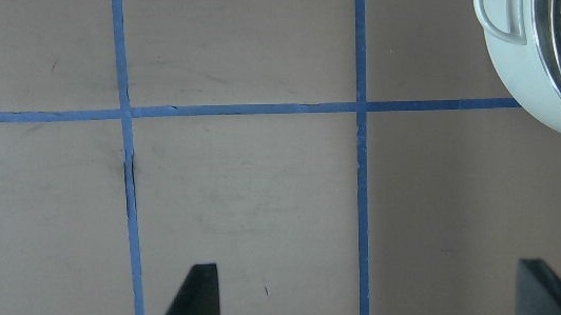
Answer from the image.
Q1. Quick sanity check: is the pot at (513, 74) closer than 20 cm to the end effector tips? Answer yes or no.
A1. No

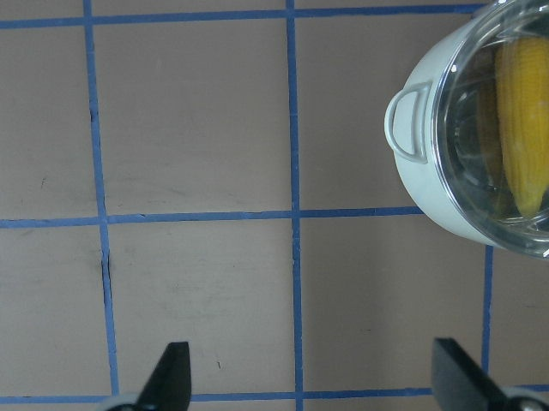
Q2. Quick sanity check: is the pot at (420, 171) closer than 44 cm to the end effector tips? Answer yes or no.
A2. Yes

